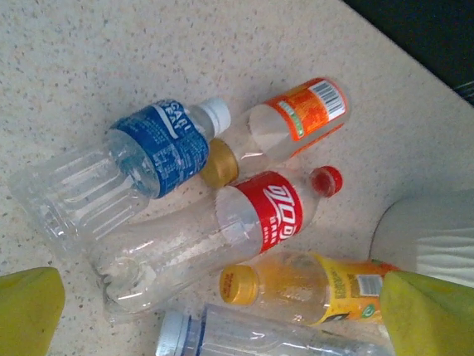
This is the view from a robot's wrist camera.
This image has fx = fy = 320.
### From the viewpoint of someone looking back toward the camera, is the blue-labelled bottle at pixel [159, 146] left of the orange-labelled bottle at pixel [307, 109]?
no

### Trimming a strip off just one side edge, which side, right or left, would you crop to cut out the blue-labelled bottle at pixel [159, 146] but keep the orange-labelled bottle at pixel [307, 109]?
left

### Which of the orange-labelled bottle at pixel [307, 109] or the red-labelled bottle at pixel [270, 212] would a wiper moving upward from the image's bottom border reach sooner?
the red-labelled bottle

